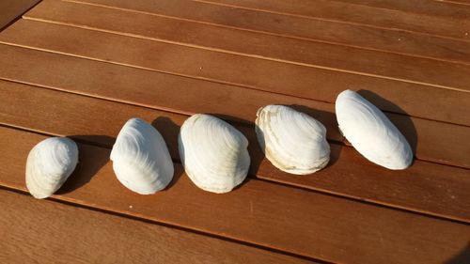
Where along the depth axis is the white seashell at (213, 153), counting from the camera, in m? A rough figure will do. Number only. 0.42
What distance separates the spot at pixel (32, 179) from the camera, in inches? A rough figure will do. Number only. 16
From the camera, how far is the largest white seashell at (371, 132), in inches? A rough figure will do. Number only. 17
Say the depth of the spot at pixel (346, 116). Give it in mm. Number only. 453
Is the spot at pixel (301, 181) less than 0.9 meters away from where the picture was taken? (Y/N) Y
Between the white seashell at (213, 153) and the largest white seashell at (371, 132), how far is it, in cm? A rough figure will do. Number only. 14
